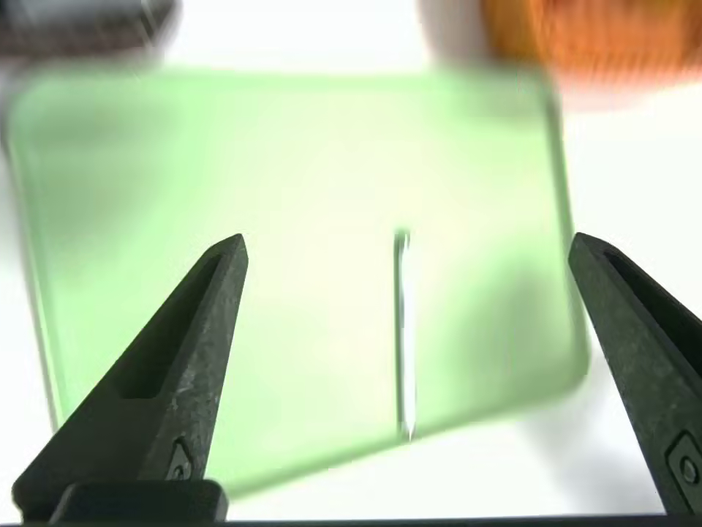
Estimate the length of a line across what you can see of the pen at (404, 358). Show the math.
True size: about 15.1 cm
Edge pixels: (403, 230), (406, 440)
Size in pixels = sqrt((406 - 403)^2 + (440 - 230)^2) = 210 px
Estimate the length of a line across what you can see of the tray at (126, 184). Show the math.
True size: about 38.9 cm
Edge pixels: (31, 298), (571, 225)
Size in pixels = sqrt((571 - 31)^2 + (298 - 225)^2) = 545 px
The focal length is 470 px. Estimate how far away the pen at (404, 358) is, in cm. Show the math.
Depth = focal length * true size / size in pixels = 470 * 15.1 / 210 = 33.8 cm
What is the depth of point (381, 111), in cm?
34.0
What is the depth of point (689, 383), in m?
0.078
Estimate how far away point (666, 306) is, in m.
0.093
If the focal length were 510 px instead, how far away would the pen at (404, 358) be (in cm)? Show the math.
Depth = focal length * true size / size in pixels = 510 * 15.1 / 210 = 36.7 cm
